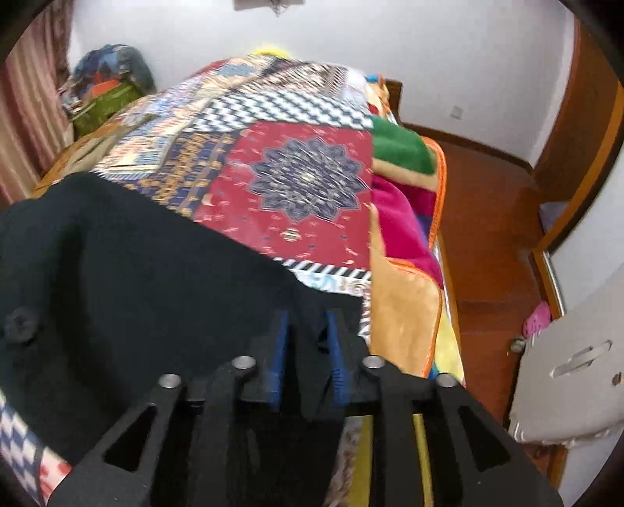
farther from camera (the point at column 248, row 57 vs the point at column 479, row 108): The point at column 479, row 108.
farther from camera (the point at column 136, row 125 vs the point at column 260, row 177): The point at column 136, row 125.
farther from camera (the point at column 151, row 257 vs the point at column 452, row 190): The point at column 452, row 190.
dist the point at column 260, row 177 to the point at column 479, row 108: 179.8 cm.
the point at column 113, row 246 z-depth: 14.2 cm.
